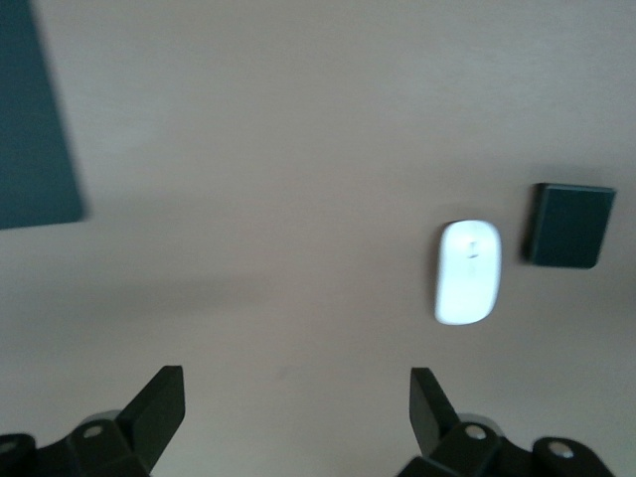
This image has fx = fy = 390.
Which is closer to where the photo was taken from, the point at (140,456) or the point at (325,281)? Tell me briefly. Pretty sure it's the point at (140,456).
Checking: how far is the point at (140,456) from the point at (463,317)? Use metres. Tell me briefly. It's about 0.350 meters.
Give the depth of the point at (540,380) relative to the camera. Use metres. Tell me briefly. About 0.443 meters.
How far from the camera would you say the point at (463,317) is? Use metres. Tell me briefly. It's about 0.402 meters away.
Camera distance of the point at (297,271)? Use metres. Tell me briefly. It's about 0.399 meters away.
